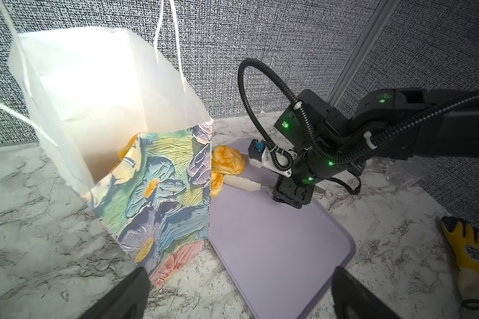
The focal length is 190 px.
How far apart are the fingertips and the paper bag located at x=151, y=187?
Around 10.5cm.
